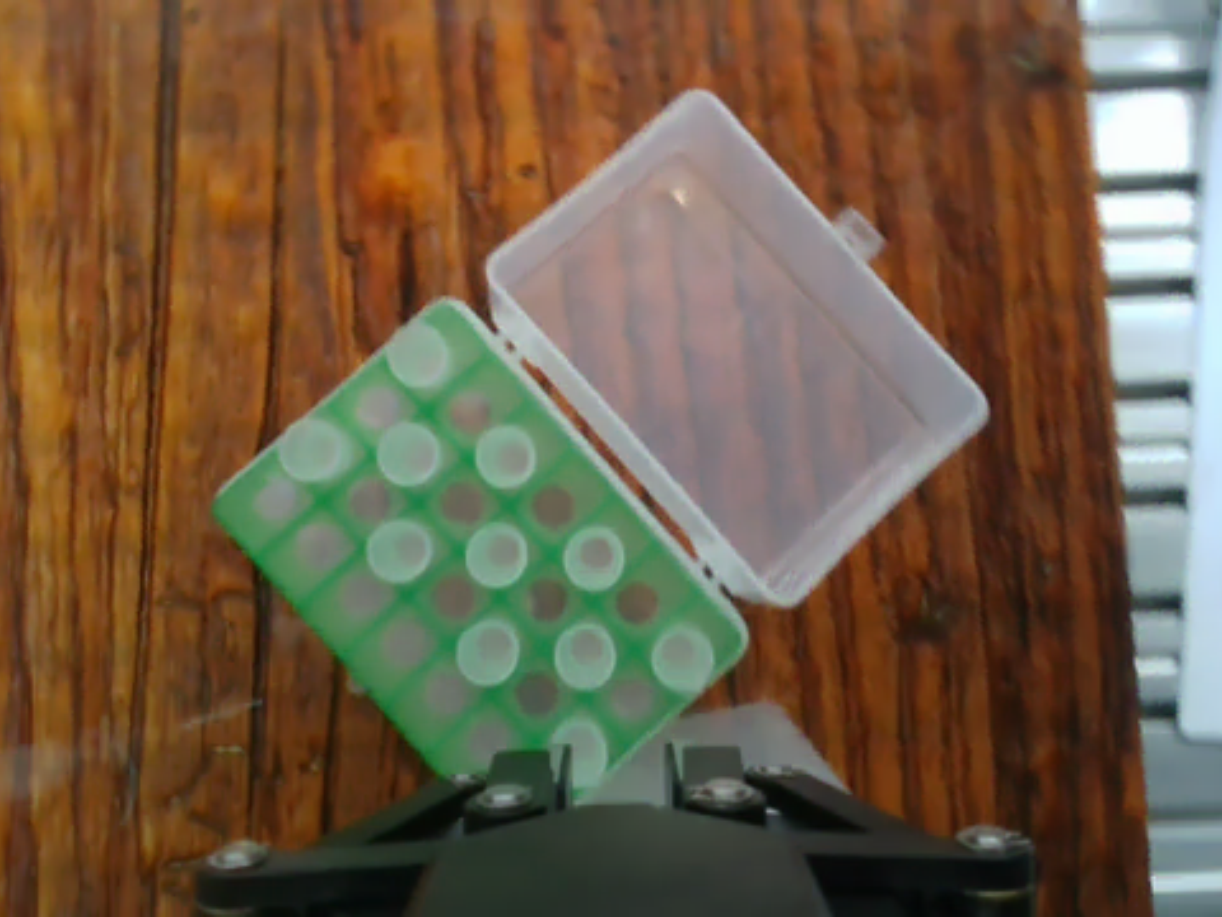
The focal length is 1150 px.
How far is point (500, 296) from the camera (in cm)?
31.7
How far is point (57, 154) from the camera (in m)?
0.439
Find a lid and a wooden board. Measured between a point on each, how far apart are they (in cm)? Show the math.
Lid: pixel (772, 396), depth ~ 43.7 cm
Wooden board: pixel (156, 194), depth ~ 43.9 cm
Offset across the image ~ 24.6 cm
Depth offset = 43.9 - 43.7 = 0.2 cm
Distance = sqrt(offset across the image**2 + depth offset**2) = sqrt(24.6**2 + 0.2**2) = 24.6 cm
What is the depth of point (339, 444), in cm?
29.3
